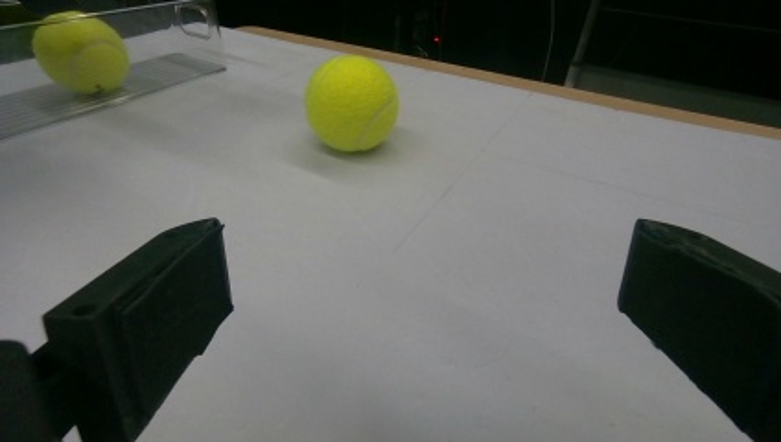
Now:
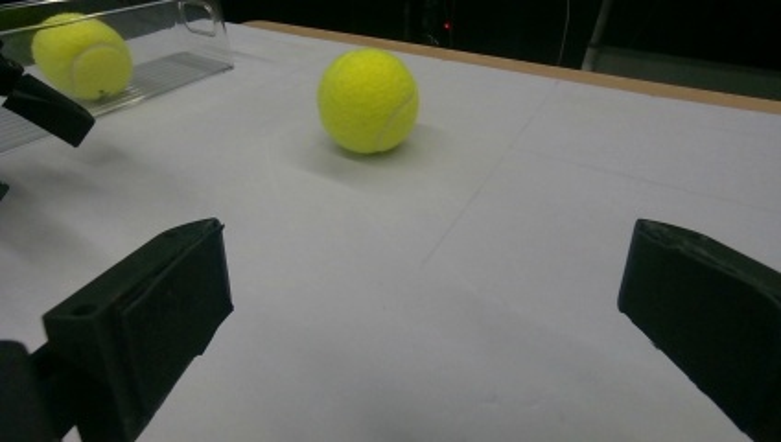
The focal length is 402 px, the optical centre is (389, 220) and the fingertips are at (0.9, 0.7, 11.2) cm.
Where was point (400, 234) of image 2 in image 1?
[376, 224]
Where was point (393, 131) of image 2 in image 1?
[373, 132]
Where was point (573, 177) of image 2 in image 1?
[540, 180]
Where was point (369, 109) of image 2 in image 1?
[351, 110]
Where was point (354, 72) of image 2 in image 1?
[339, 76]
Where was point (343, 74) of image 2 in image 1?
[329, 77]
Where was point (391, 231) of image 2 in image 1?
[368, 221]
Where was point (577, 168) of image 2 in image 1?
[543, 172]
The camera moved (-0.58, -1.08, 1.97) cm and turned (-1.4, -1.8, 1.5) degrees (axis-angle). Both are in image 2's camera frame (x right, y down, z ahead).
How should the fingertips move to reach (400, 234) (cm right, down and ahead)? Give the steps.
In image 1: (376, 224)
Lens distortion: small
Without the rotation = (376, 224) rotated by (1.4, 1.8, -1.5) degrees = (389, 214)
Parallax in y = 214 - 234 = -20 px
Pixels from centre = 214 - 220 = -6 px
Depth = (focal length * move down - pixels from centre * move ahead) / parallax = (402 * (-1.08) - (-6) * 1.97) / (-20) = (-434.16 - (-11.82)) / (-20) = -422.34 / (-20) = 21.1 cm
Right of the camera = (x - centre x) * depth / focal length = (400 - 389) * 21.1 / 402 = 0.6 cm
Down from the camera = (y - centre y) * depth / focal length = (234 - 220) * 21.1 / 402 = 0.7 cm
Offset = (right, down, depth) - fingertips = (0.6, 0.7, 21.1) - (0.9, 0.7, 11.2) = (-0.3, 0.0, 9.9) cm
Is that point where the fingertips would close? no
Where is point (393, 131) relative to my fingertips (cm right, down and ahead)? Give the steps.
In image 1: (373, 132)
Lens distortion: small, but the shift is too small to rely on once the turn is undone
Depth by eye ≈ 24.8 cm
Right of the camera = (x - centre x) * depth / focal length = (393 - 389) * 24.8 / 402 = 0.2 cm
Down from the camera = (y - centre y) * depth / focal length = (131 - 220) * 24.8 / 402 = -5.5 cm
Offset = (right, down, depth) - fingertips = (0.2, -5.5, 24.8) - (0.9, 0.7, 11.2) = (-0.7, -6.2, 13.6) cm
Is that point where the fingertips would close? no
